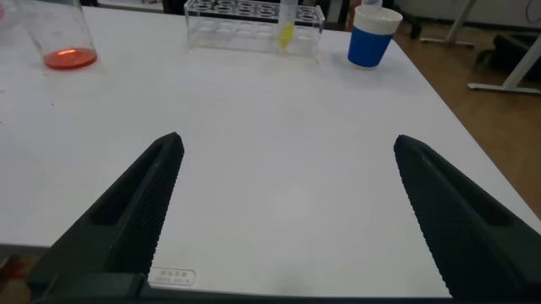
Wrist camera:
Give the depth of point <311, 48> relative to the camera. I'd say 51.7cm.
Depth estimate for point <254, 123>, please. Estimated at 35.4cm.
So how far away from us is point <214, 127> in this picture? Roughly 34.2cm from the viewpoint.
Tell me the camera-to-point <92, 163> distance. Around 28.4cm.
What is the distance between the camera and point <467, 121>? Maybe 173.9cm.
